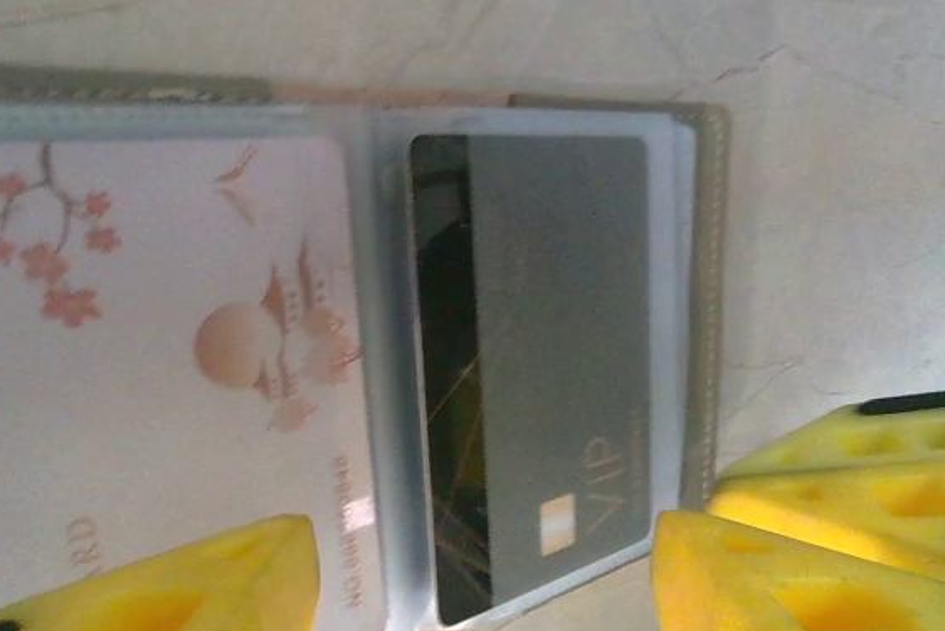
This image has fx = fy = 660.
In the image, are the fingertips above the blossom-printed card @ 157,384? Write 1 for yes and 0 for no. 0
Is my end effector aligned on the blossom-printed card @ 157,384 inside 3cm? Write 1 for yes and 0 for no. 0
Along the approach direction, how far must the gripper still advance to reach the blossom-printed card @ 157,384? 0.9cm
